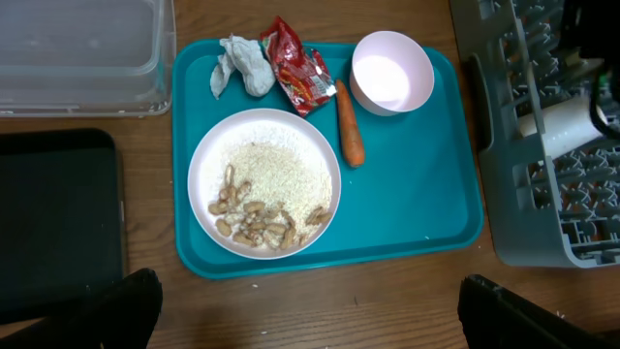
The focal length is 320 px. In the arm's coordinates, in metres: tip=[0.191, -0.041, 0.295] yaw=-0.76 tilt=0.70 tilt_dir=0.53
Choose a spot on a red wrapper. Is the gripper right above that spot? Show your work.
Red wrapper: at (300, 69)
Going straight down, the gripper lands at: (255, 253)
Offset right in the picture ≈ 0.051 m
Offset up in the picture ≈ 0.243 m
Picture right, in the arm's axes = (cos(yaw), sin(yaw)) = (cos(-0.76), sin(-0.76)) = (0.725, -0.689)
Picture up, in the arm's axes = (-sin(yaw), cos(yaw)) = (0.689, 0.725)
Move = offset right × picture right + offset up × picture up = 0.051 × (0.725, -0.689) + 0.243 × (0.689, 0.725) = (0.204, 0.141) m
Goal = tip + move = (0.191, -0.041) + (0.204, 0.141) = (0.395, 0.100) m
Distance to move = √(0.204² + 0.141²) = 0.248 m
Lined up (within 0.02 m)? 0.248 ≥ 0.02, so no
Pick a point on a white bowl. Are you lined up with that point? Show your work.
White bowl: at (203, 197)
Going straight down, the gripper lands at: (255, 253)
Offset right in the picture ≈ -0.063 m
Offset up in the picture ≈ 0.065 m
Picture right, in the arm's axes = (cos(yaw), sin(yaw)) = (cos(-0.76), sin(-0.76)) = (0.725, -0.689)
Picture up, in the arm's axes = (-sin(yaw), cos(yaw)) = (0.689, 0.725)
Move = offset right × picture right + offset up × picture up = -0.063 × (0.725, -0.689) + 0.065 × (0.689, 0.725) = (-0.001, 0.091) m
Goal = tip + move = (0.191, -0.041) + (-0.001, 0.091) = (0.190, 0.050) m
Distance to move = √((-0.001)² + 0.091²) = 0.091 m
Lined up (within 0.02 m)? 0.091 ≥ 0.02, so no
